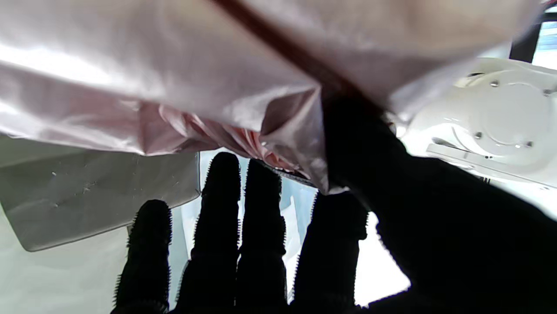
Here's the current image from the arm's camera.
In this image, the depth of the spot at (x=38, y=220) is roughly 40.3 cm.
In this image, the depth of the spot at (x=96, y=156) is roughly 44.8 cm.
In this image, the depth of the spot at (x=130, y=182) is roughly 49.6 cm.
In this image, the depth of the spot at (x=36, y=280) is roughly 41.5 cm.
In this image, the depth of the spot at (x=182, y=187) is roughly 58.1 cm.
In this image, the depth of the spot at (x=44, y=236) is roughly 41.2 cm.
